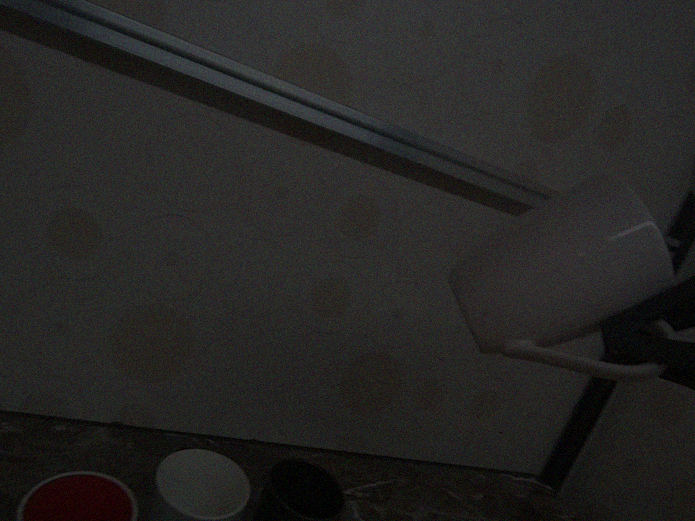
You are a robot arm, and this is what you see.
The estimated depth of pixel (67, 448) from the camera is 48.6 centimetres.
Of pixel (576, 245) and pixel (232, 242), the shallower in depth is pixel (576, 245).
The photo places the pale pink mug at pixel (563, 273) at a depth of 26.4 centimetres.
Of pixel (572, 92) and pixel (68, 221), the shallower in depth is pixel (68, 221).
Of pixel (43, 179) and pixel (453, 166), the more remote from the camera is pixel (453, 166).
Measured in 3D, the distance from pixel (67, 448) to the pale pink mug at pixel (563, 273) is 52.6 centimetres.
